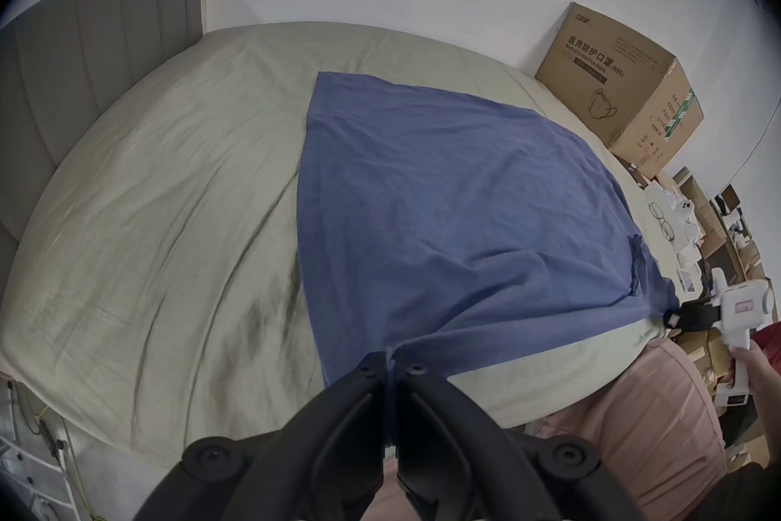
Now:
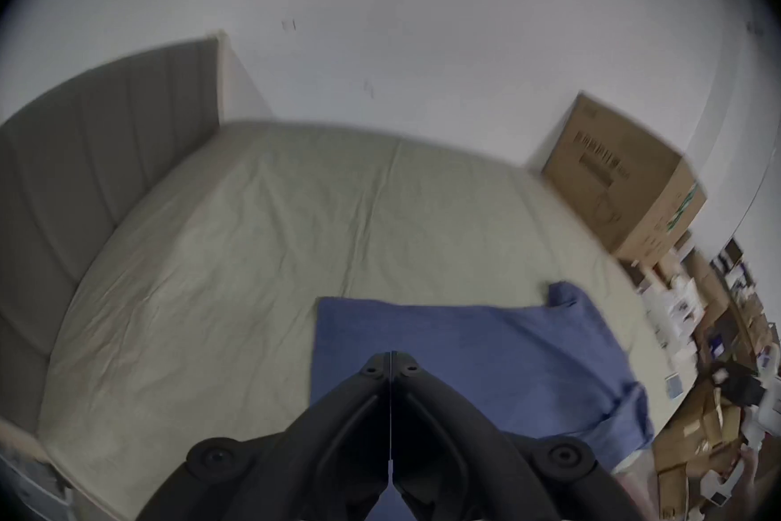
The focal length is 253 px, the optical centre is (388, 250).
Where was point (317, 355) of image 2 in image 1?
[303, 140]
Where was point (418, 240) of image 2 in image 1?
[411, 80]
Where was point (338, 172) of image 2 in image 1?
[326, 43]
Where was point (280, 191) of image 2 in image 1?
[268, 54]
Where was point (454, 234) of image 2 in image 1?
[448, 83]
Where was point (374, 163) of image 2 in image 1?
[362, 40]
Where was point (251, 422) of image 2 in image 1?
[214, 206]
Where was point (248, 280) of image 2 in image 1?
[233, 101]
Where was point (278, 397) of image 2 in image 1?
[252, 178]
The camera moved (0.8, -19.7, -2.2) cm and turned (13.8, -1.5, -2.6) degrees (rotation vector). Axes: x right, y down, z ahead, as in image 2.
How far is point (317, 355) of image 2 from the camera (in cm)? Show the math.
Same point in image 1: (303, 140)
Lens distortion: too large to triangulate
Depth: about 30.1 cm
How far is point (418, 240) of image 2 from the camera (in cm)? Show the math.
Same point in image 1: (411, 80)
Lens distortion: too large to triangulate
Depth: about 50.1 cm
